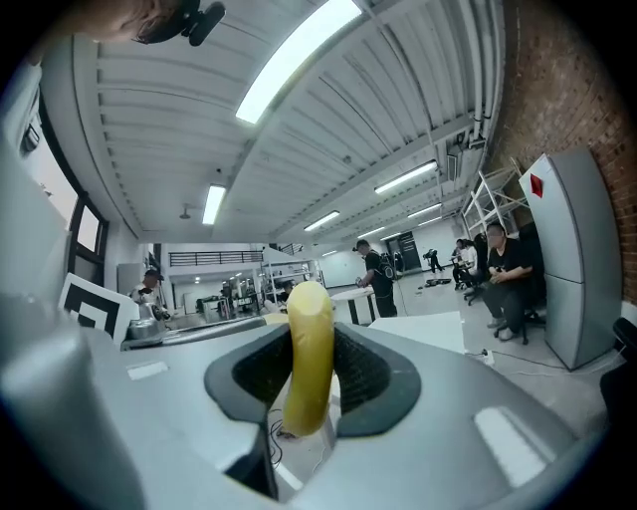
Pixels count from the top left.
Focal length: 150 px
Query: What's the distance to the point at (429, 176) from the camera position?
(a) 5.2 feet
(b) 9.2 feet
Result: b
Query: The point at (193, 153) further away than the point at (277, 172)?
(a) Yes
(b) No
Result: b
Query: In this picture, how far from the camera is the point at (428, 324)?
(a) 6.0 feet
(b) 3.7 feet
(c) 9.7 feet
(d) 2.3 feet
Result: d
